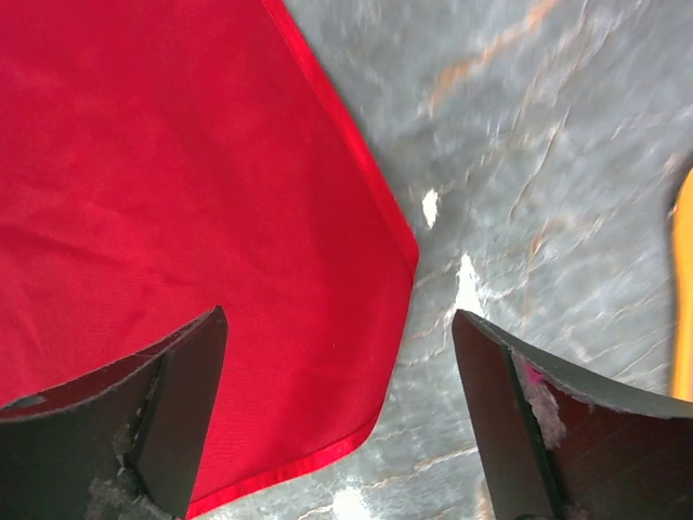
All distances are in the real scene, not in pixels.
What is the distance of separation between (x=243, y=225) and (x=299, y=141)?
5.1 cm

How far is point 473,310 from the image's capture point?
21.3 cm

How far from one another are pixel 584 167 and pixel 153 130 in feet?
0.69

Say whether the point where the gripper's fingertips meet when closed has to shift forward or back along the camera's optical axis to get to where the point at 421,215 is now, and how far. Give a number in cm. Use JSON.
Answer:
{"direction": "forward", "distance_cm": 5.7}

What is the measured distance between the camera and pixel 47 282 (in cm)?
23.6

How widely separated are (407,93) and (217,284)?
0.14 m

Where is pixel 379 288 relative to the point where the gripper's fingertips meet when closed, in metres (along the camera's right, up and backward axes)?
(0.020, 0.007, -0.066)

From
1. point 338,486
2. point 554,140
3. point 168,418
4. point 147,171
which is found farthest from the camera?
point 338,486

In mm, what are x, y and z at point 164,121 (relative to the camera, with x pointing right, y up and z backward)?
(-90, 69, -210)

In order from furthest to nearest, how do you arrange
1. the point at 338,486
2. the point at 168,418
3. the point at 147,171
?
the point at 338,486
the point at 147,171
the point at 168,418

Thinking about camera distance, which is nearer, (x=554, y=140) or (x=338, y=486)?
(x=554, y=140)

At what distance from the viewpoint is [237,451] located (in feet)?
0.80

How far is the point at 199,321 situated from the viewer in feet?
0.44

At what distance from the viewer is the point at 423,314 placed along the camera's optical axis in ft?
0.71

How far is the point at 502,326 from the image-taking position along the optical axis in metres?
0.21

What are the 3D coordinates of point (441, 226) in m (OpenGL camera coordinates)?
(0.047, 0.017, -0.206)

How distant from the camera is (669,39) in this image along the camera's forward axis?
0.18 meters

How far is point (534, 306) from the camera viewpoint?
20.9 centimetres

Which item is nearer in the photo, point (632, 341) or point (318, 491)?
point (632, 341)

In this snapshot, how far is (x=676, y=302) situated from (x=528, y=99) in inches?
4.76

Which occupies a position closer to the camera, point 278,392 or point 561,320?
point 561,320

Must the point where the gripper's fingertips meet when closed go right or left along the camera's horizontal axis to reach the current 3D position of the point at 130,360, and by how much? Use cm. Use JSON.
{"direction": "left", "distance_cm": 4.9}

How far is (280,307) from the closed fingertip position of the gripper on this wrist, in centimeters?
8.1

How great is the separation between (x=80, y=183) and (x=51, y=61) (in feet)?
0.20

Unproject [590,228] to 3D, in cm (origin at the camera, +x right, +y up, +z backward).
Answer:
(11.6, 1.6, -19.9)

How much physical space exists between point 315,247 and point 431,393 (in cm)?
9.9

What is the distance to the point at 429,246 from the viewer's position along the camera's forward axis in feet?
0.69
